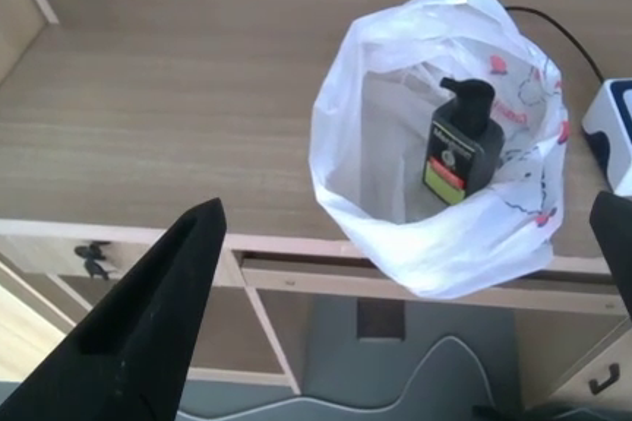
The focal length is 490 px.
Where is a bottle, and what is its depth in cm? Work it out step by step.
Position in the image: (467, 135)
Edge pixels: (429, 134), (500, 149)
Size in pixels = sqrt((500 - 429)**2 + (149 - 134)**2) = 73 px
Real size ~ 6.5 cm
Distance = focal length * real size / size in pixels = 490 * 6.5 / 73 = 43.6 cm
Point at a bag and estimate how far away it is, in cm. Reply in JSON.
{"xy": [451, 250], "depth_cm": 38.4}
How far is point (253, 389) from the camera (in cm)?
108.0
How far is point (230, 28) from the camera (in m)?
0.654
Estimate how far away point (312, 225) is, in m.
0.478
